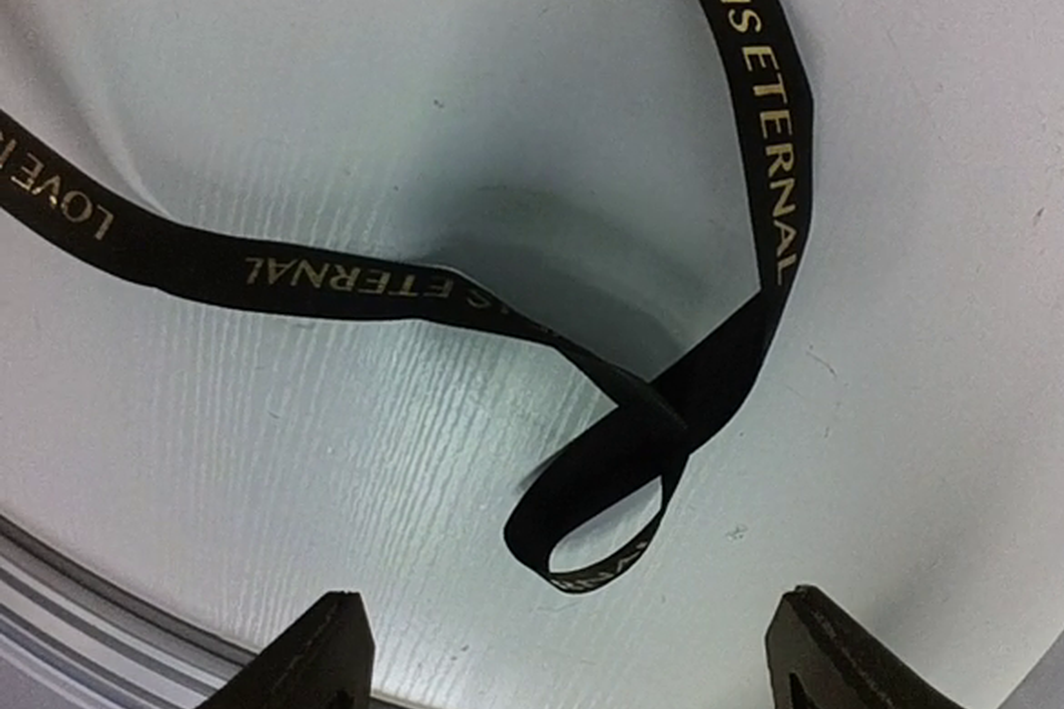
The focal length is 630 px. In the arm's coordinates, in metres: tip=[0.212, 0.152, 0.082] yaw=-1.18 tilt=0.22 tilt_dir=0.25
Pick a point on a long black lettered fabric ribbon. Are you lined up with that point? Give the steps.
Long black lettered fabric ribbon: pixel (664, 419)
Spot straight below the gripper: (566, 412)
Gap right in the image ≈ 0.026 m
Gap up in the image ≈ 0.001 m
Image right, in the arm's axes = (cos(yaw), sin(yaw)) = (cos(-1.18), sin(-1.18)) = (0.381, -0.925)
Image up, in the arm's axes = (-sin(yaw), cos(yaw)) = (0.925, 0.381)
Move = gap right · image right + gap up · image up = 0.026 · (0.381, -0.925) + 0.001 · (0.925, 0.381) = (0.011, -0.024) m
New position = tip + move = (0.212, 0.152) + (0.011, -0.024) = (0.223, 0.128) m
Distance to move = √(0.011² + (-0.024)²) = 0.026 m
Lined up (within 0.02 m)? 0.026 ≥ 0.02, so no
